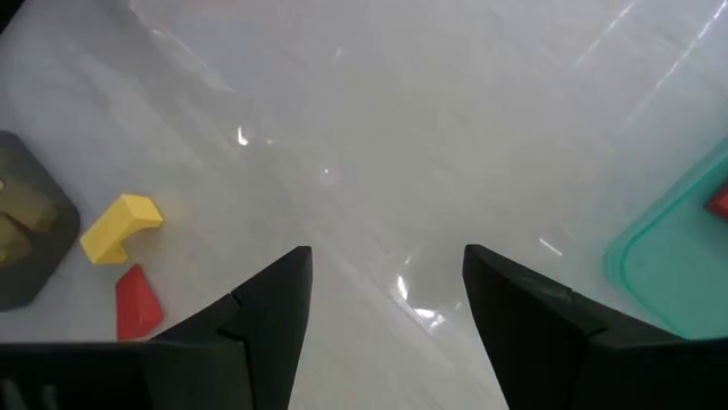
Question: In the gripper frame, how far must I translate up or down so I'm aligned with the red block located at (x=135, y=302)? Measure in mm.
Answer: 140mm down

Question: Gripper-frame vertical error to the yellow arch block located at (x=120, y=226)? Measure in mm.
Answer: 76mm down

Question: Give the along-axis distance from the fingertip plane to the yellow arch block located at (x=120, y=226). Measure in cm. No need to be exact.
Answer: 19cm

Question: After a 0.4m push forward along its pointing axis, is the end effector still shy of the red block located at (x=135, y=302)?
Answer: no

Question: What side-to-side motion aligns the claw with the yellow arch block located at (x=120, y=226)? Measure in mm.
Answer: 221mm left

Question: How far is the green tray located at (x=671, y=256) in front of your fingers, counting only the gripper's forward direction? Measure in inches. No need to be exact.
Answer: 4in

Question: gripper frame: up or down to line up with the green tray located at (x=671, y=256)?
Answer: down

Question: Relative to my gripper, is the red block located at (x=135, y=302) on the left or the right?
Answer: left

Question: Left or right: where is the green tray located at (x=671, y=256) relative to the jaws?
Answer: right

